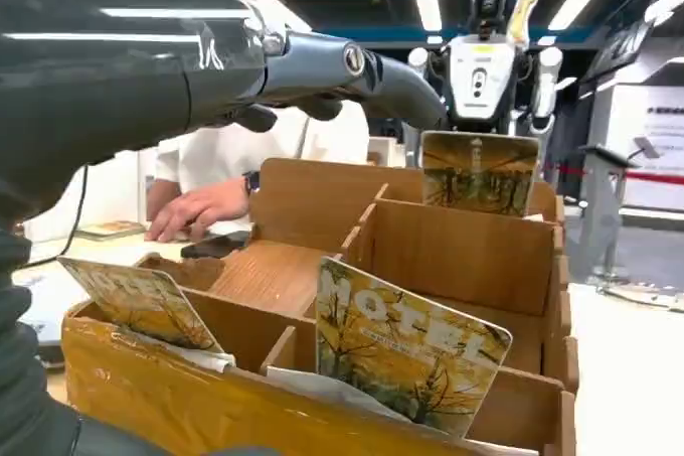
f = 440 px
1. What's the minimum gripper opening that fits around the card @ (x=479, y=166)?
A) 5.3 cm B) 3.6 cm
A)
